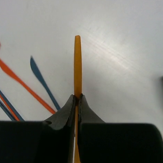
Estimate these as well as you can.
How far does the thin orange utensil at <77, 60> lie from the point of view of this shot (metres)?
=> 0.142m
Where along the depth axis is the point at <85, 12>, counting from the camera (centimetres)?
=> 26.0cm
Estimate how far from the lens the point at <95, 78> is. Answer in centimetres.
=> 26.9cm
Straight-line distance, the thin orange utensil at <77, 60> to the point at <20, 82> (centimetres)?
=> 19.6cm
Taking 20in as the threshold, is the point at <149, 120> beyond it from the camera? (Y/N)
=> N
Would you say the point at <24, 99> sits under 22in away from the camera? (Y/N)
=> Y
